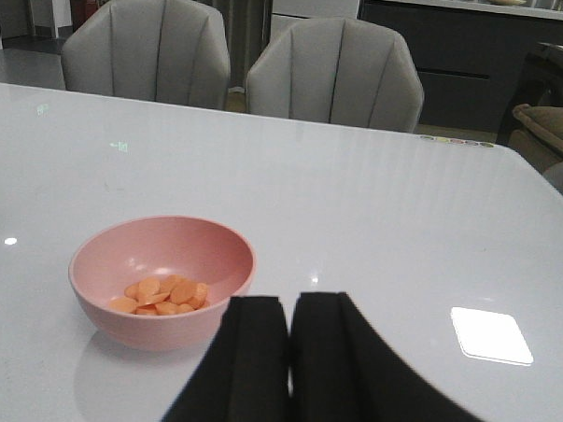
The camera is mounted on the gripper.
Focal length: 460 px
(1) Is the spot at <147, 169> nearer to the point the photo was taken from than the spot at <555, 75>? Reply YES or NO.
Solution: YES
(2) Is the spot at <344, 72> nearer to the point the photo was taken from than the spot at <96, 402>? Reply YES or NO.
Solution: NO
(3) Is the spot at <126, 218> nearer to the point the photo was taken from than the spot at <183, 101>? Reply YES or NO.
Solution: YES
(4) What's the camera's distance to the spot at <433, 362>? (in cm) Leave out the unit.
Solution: 36.5
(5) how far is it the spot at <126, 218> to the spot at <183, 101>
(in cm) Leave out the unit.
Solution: 93.3
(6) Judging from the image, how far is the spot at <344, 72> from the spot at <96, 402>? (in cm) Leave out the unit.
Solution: 116.9
